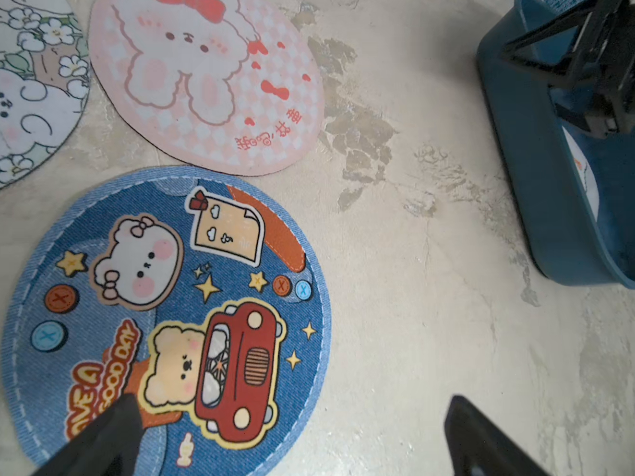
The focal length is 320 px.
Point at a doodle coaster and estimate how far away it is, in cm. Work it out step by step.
Position in the image: (151, 308)
Opposite edges: (31, 258), (307, 420)
Size in pixels = sqrt((307 - 31)**2 + (420 - 258)**2) = 320 px
Real size ~ 17.3 cm
Distance = focal length * real size / size in pixels = 320 * 17.3 / 320 = 17.3 cm
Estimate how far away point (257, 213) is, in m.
0.224
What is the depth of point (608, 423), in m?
0.348
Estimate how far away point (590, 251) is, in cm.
30.9
